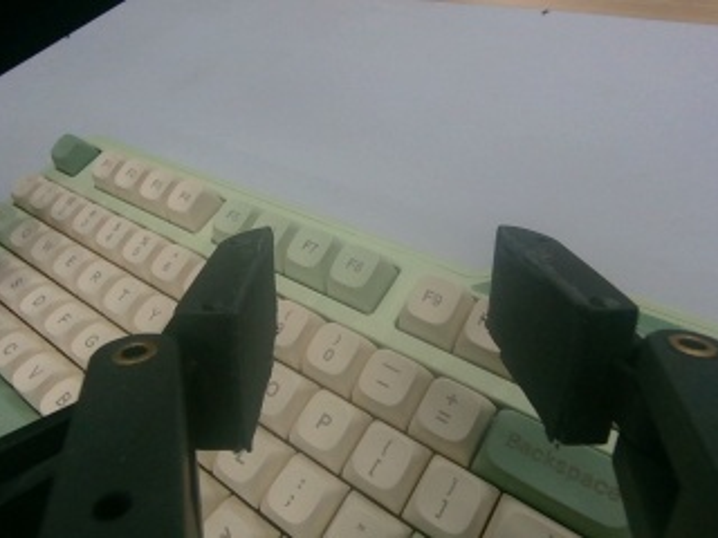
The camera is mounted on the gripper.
Question: The keyboard @ [155, 200] or point [400, 420], farther from camera?
Answer: the keyboard @ [155, 200]

Question: Point [272, 339] or point [328, 171], farther from camera?
Answer: point [328, 171]

Question: Point [232, 483] or point [680, 225], farther from camera?
Answer: point [680, 225]

Question: Point [636, 140] or point [326, 32], farther from camera?
Answer: point [326, 32]

Question: Measure the straight-line distance from point [232, 483] to the keyboard @ [155, 200].
Answer: approximately 0.123 m

Question: Using depth, how far is point [328, 171] from point [272, 339]?
Answer: approximately 0.165 m

